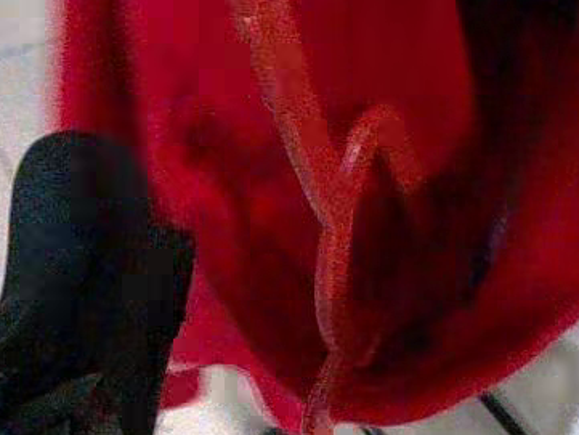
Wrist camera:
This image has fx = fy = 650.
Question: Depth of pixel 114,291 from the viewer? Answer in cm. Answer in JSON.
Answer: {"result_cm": 7.7}

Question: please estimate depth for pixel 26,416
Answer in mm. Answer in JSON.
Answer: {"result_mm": 62}

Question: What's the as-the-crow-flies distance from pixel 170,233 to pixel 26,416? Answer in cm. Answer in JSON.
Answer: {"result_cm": 3.4}

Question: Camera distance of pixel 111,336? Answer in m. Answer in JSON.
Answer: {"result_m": 0.072}

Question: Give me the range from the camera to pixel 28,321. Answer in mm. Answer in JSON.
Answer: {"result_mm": 68}

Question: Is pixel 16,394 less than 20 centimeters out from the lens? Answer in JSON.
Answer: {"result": true}

